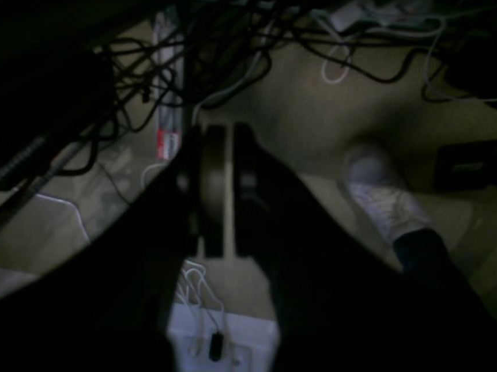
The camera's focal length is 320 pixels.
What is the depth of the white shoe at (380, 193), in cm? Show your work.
Physical size ~ 20.6 cm
Edges: (351, 148), (406, 232)
Size in pixels = sqrt((406 - 351)**2 + (232 - 148)**2) = 100 px
Distance = focal length * physical size / size in pixels = 320 * 20.6 / 100 = 65.9 cm
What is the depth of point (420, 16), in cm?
44.2
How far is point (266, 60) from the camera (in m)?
0.637
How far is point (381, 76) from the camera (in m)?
0.623
